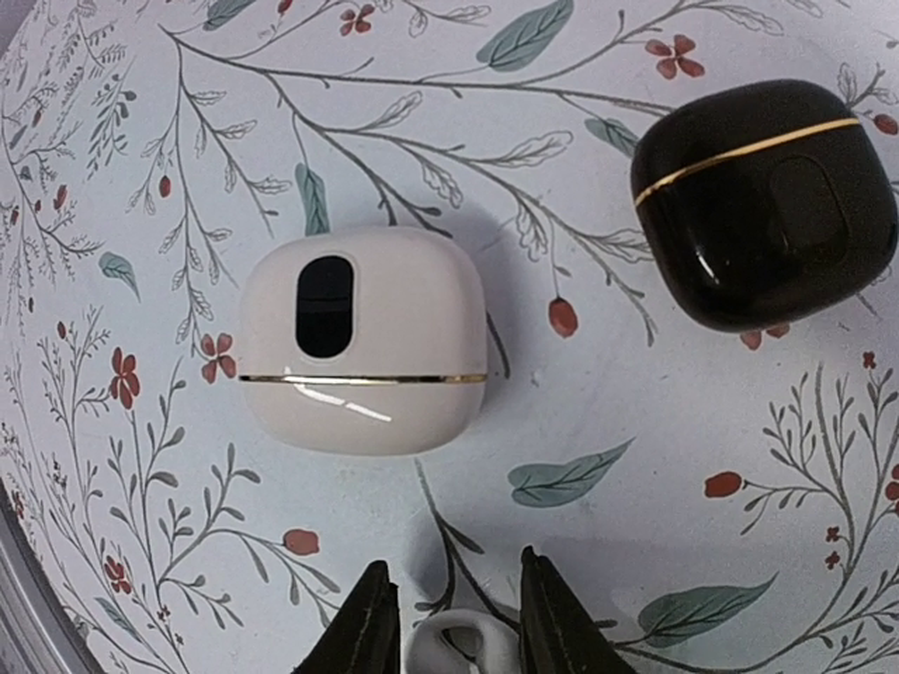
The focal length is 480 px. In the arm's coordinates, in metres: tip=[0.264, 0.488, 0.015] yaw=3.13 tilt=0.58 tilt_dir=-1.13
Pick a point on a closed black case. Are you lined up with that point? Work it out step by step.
Closed black case: at (766, 201)
Going straight down, the gripper lands at: (464, 568)
Gap right in the image ~ 0.060 m
Gap up in the image ~ 0.071 m
Image right, in the arm's axes = (cos(yaw), sin(yaw)) = (cos(3.13), sin(3.13)) = (-1.000, 0.012)
Image up, in the arm's axes = (-sin(yaw), cos(yaw)) = (-0.012, -1.000)
Move = gap right * image right + gap up * image up = 0.060 * (-1.000, 0.012) + 0.071 * (-0.012, -1.000) = (-0.061, -0.070) m
New position = tip + move = (0.264, 0.488) + (-0.061, -0.070) = (0.203, 0.418) m
Distance to move = sqrt((-0.061)**2 + (-0.070)**2) = 0.093 m
Lined up (within 0.02 m)? 0.093 >= 0.02, so no
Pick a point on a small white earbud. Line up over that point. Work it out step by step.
Small white earbud: at (457, 649)
Going straight down, the gripper lands at: (464, 568)
Gap right in the image ~ -0.003 m
Gap up in the image ~ -0.022 m
Image right, in the arm's axes = (cos(yaw), sin(yaw)) = (cos(3.13), sin(3.13)) = (-1.000, 0.012)
Image up, in the arm's axes = (-sin(yaw), cos(yaw)) = (-0.012, -1.000)
Move = gap right * image right + gap up * image up = -0.003 * (-1.000, 0.012) + (-0.022) * (-0.012, -1.000) = (0.003, 0.022) m
New position = tip + move = (0.264, 0.488) + (0.003, 0.022) = (0.267, 0.510) m
Distance to move = sqrt(0.003**2 + 0.022**2) = 0.022 m
Lined up before moving (within 0.02 m)? 0.022 >= 0.02, so no
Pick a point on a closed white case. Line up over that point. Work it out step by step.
Closed white case: at (363, 341)
Going straight down, the gripper lands at: (464, 568)
Gap right in the image ~ -0.011 m
Gap up in the image ~ 0.051 m
Image right, in the arm's axes = (cos(yaw), sin(yaw)) = (cos(3.13), sin(3.13)) = (-1.000, 0.012)
Image up, in the arm's axes = (-sin(yaw), cos(yaw)) = (-0.012, -1.000)
Move = gap right * image right + gap up * image up = -0.011 * (-1.000, 0.012) + 0.051 * (-0.012, -1.000) = (0.010, -0.051) m
New position = tip + move = (0.264, 0.488) + (0.010, -0.051) = (0.274, 0.437) m
Distance to move = sqrt(0.010**2 + (-0.051)**2) = 0.052 m
Lined up before moving (within 0.02 m)? 0.052 >= 0.02, so no
